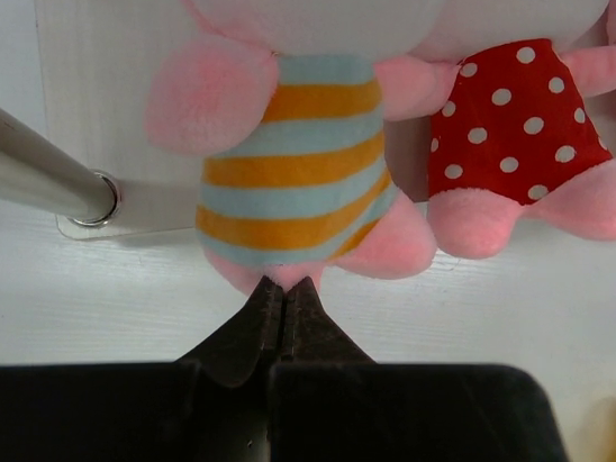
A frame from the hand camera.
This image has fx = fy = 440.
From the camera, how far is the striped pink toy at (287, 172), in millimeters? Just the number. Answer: 133
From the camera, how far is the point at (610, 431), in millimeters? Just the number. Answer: 344
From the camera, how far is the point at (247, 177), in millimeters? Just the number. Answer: 133
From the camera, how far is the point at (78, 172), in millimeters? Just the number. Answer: 180
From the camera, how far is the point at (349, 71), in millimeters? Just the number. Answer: 136
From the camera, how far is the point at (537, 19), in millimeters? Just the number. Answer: 193
